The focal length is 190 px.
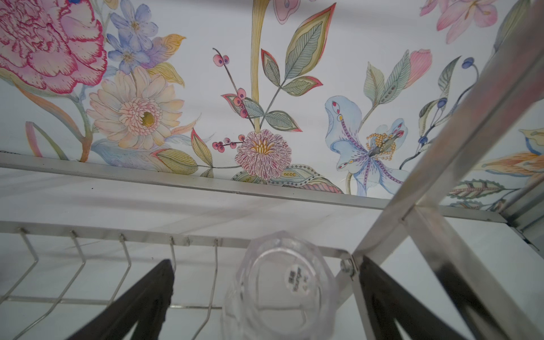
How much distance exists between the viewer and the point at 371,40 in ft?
0.741

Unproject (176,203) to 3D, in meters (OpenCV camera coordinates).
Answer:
(-0.119, 0.053, 0.257)

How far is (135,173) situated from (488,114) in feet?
1.241

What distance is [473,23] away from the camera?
21.1cm

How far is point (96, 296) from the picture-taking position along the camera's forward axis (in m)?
0.173

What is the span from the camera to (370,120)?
284 mm

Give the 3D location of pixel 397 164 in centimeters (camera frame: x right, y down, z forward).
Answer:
(22.7, 0.5, 32.5)

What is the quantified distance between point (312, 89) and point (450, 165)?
0.208 meters

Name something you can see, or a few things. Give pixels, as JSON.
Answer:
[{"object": "racked clear tumbler", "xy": [282, 288]}]

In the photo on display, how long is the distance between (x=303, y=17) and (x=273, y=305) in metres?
0.253

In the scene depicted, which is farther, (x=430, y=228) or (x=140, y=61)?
(x=140, y=61)

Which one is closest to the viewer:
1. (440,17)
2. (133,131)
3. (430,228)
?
(430,228)

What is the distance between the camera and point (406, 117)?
27.9 cm

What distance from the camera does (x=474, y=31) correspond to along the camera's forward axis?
0.215m

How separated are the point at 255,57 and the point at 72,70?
0.237 meters

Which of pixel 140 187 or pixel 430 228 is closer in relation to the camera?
pixel 430 228

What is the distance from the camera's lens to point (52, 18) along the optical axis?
21.6 cm

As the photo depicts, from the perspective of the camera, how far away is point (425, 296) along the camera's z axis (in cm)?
21.0
